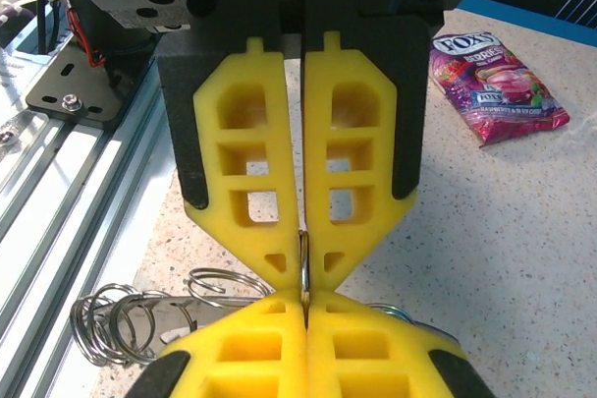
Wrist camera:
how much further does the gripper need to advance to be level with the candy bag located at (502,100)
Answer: Roughly 312 mm.
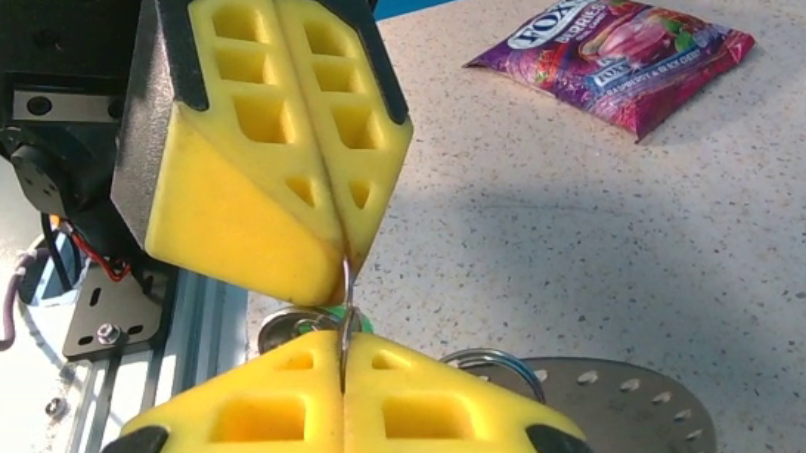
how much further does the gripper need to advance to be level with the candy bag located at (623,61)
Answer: Roughly 327 mm.
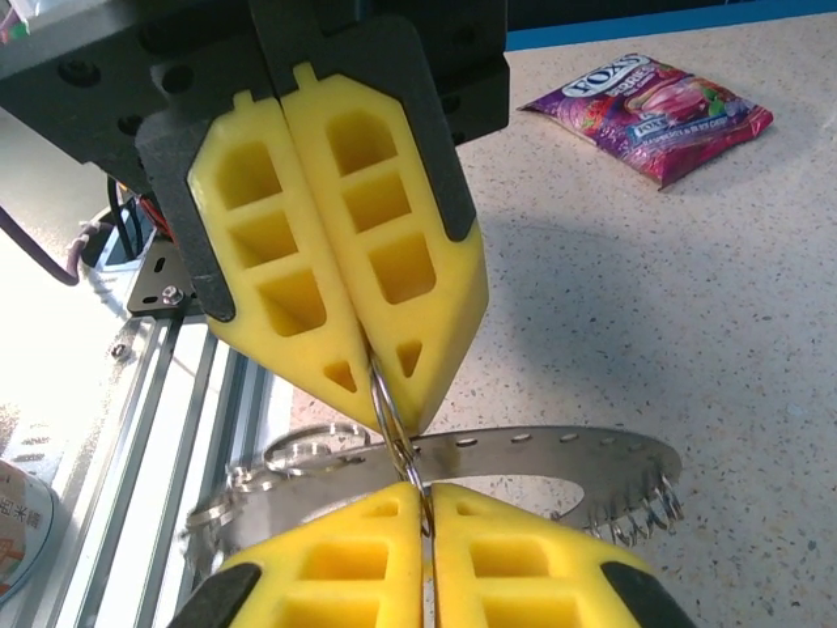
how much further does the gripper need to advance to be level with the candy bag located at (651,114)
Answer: Roughly 374 mm.
